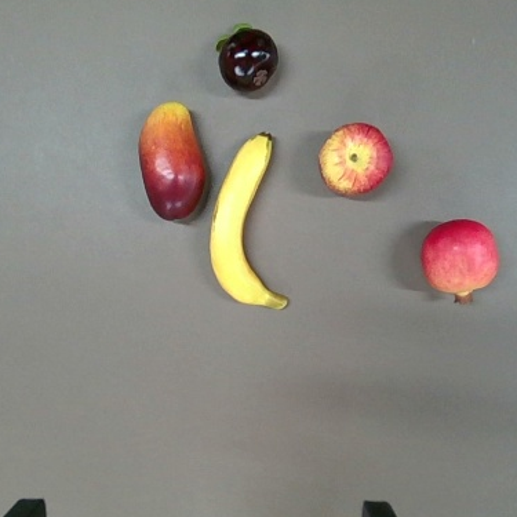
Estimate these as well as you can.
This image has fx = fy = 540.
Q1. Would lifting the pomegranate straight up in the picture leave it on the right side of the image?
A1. yes

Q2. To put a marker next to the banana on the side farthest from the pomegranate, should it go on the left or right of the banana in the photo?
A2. left

